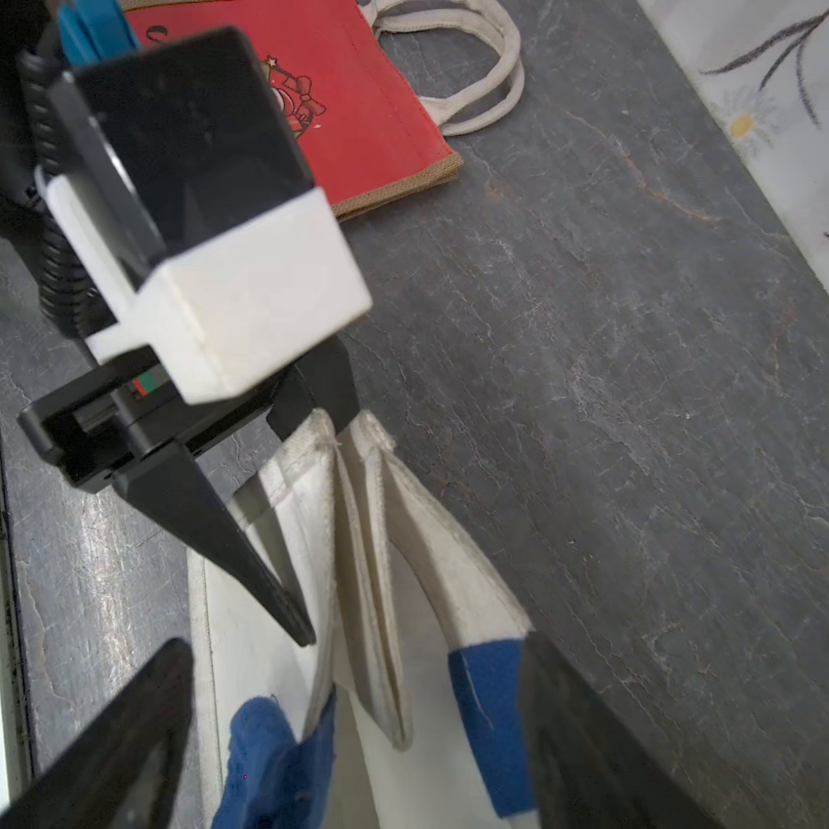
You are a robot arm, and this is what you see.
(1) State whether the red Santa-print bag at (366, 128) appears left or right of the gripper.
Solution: right
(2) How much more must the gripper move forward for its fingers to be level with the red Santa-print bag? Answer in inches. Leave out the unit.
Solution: 16.2
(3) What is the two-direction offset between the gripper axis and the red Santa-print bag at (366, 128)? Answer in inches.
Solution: right by 0.5; up by 4.2
